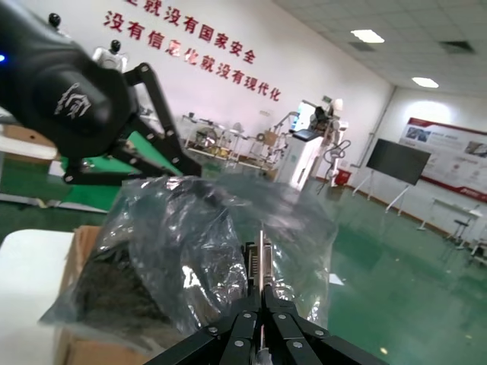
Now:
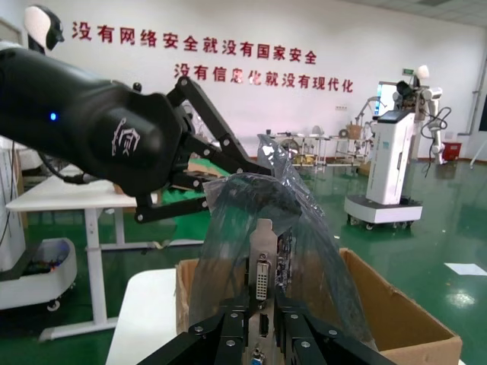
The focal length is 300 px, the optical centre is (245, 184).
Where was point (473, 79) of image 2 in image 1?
[372, 123]
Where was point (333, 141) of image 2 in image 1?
[250, 141]
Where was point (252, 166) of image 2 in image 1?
[188, 159]
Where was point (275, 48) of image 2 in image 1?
[218, 34]
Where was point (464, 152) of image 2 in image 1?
[351, 181]
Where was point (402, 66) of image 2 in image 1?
[323, 93]
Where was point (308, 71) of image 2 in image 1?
[244, 68]
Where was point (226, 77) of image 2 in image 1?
[161, 46]
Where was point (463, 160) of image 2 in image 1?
[349, 188]
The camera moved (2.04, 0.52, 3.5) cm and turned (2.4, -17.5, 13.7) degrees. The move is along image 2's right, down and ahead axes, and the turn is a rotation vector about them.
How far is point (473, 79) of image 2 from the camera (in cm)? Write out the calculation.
Match in image 1: (372, 123)
Lens distortion: small
Without the rotation = (372, 123) rotated by (-2.4, 17.5, -13.7) degrees = (475, 80)
Disparity in x = 475 - 473 = 2 px, too small to triangulate
Depth ≈ 626.8 cm
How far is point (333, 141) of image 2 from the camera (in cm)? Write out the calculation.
Match in image 1: (250, 141)
Lens distortion: small
Without the rotation = (250, 141) rotated by (-2.4, 17.5, -13.7) degrees = (334, 141)
Disparity in x = 334 - 333 = 1 px, too small to triangulate
Depth ≈ 573.3 cm
